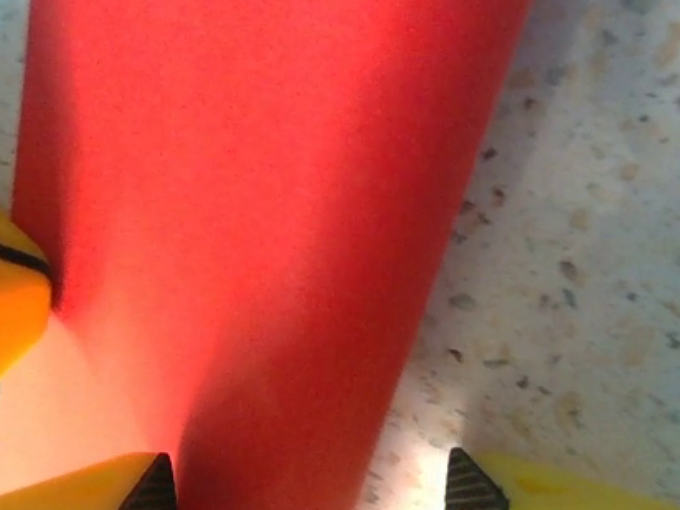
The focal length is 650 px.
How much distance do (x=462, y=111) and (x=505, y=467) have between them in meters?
0.045

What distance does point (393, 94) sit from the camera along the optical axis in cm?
7.4

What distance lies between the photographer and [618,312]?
8.3 centimetres

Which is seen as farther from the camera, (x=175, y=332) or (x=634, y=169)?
(x=175, y=332)

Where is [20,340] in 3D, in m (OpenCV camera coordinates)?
(-0.060, 0.016, 0.117)

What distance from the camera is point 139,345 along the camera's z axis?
10.4 centimetres

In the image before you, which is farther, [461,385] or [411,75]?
[461,385]

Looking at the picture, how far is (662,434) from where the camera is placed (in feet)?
0.277

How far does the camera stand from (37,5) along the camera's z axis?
0.110 meters

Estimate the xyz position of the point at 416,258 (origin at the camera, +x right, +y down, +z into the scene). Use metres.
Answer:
(0.010, 0.000, 0.084)

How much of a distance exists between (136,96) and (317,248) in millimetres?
40

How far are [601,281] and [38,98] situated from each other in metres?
0.099

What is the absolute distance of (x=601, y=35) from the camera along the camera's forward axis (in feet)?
0.249

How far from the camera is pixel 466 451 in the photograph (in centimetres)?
9.0

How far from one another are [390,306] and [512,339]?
0.71 inches

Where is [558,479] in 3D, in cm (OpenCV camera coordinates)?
(2.7, 2.7, 8.1)

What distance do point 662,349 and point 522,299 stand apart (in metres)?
0.018

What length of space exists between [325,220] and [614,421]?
0.046 metres

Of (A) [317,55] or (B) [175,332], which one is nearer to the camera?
(A) [317,55]

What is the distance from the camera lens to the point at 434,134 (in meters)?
0.077

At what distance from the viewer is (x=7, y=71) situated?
0.122 m
